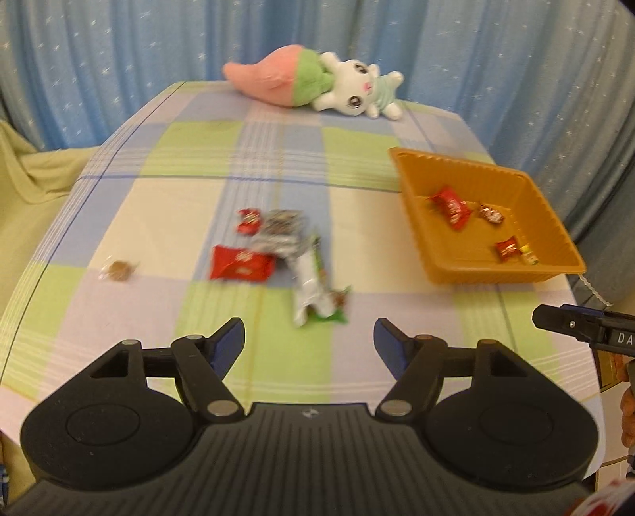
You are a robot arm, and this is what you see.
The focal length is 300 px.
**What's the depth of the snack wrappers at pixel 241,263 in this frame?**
Approximately 11.4 inches.

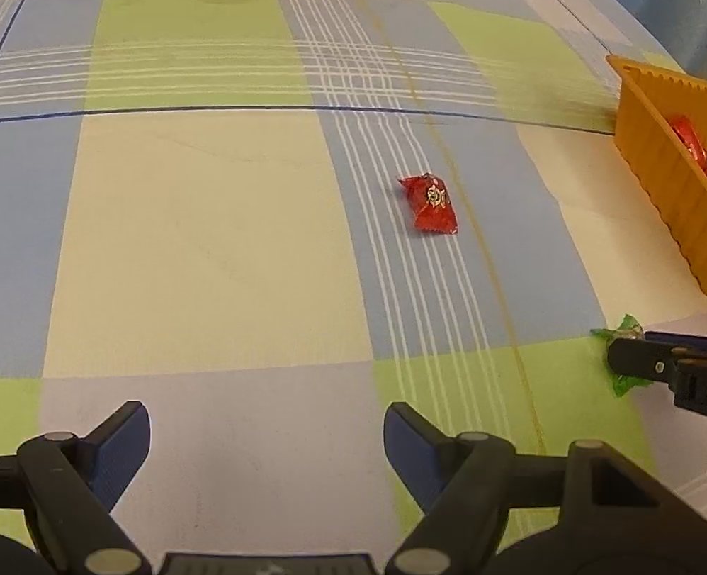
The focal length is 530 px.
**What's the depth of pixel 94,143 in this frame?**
Approximately 10.8 inches.

